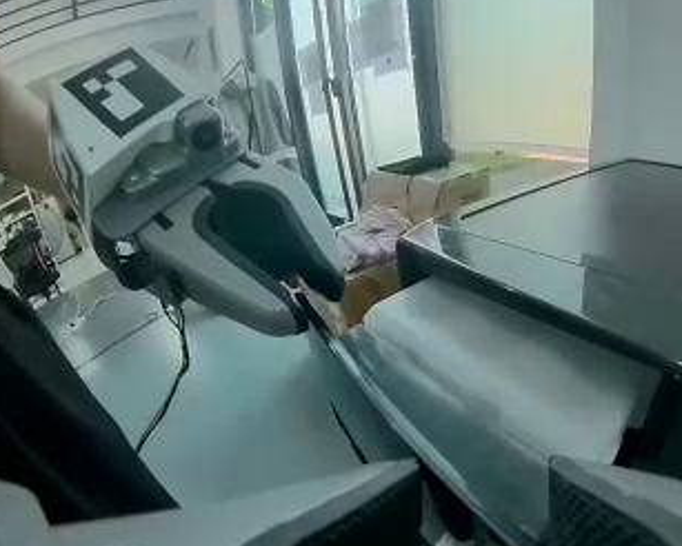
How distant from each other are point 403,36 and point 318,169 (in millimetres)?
1404

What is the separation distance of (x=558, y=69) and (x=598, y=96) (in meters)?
0.407

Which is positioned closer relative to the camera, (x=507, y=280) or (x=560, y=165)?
(x=507, y=280)

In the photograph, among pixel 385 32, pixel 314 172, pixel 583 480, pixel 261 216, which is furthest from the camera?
pixel 314 172

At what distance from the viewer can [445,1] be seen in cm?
125.2

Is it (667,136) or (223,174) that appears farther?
(667,136)

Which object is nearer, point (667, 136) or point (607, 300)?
point (607, 300)

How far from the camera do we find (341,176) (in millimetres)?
2497

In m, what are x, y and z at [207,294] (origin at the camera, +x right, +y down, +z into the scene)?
(-0.069, 0.010, 0.184)

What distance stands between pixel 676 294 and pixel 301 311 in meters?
0.196

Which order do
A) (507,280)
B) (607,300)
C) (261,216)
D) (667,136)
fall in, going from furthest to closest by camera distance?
(667,136), (261,216), (507,280), (607,300)

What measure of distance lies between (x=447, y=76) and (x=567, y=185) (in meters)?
1.403

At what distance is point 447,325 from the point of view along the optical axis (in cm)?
19.1

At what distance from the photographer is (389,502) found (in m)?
0.086

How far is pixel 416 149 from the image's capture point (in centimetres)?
177.8

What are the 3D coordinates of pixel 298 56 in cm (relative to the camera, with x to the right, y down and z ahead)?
(-42.4, -162.7, 249.5)

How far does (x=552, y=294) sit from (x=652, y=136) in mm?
829

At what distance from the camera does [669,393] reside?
0.262 ft

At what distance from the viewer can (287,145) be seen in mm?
2938

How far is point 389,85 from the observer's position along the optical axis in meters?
1.758

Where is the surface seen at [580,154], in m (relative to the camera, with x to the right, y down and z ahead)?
(0.832, -0.470, 0.979)

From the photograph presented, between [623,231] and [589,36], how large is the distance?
1130 mm

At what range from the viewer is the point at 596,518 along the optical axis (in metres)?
0.054
